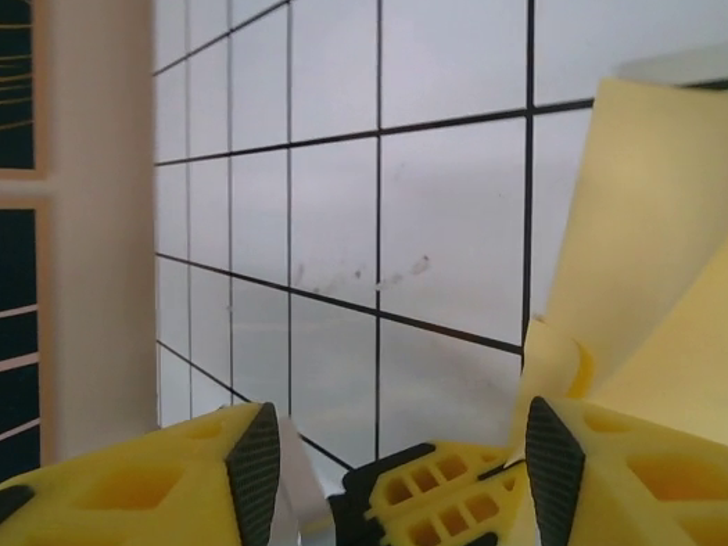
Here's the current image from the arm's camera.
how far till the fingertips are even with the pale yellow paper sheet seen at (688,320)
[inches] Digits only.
3.1
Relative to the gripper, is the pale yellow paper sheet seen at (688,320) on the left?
No.
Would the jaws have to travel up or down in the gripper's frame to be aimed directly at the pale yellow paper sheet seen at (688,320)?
down
